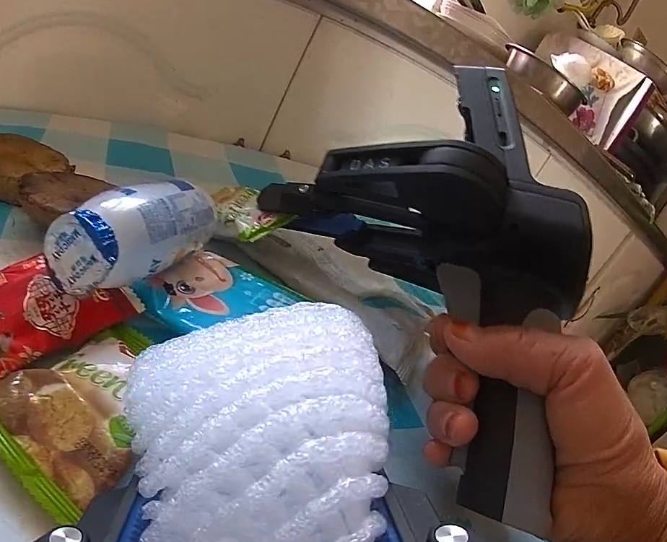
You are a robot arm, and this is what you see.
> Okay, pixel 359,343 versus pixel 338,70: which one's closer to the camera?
pixel 359,343
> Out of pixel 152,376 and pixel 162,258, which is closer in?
pixel 152,376
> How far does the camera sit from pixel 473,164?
16.4 centimetres
